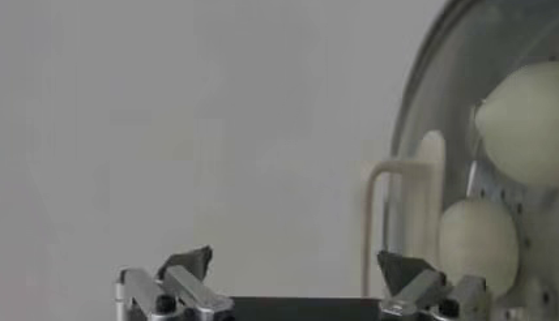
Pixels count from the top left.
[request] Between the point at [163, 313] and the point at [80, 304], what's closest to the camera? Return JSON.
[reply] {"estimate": "point at [163, 313]"}
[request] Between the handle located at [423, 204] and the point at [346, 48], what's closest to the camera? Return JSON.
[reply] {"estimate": "handle located at [423, 204]"}
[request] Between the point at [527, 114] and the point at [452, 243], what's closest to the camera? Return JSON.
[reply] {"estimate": "point at [527, 114]"}
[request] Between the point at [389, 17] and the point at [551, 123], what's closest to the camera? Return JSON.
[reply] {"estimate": "point at [551, 123]"}
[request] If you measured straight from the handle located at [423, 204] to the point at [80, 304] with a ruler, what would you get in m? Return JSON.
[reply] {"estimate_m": 0.474}
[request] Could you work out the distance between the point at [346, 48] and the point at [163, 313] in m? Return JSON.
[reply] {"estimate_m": 0.503}
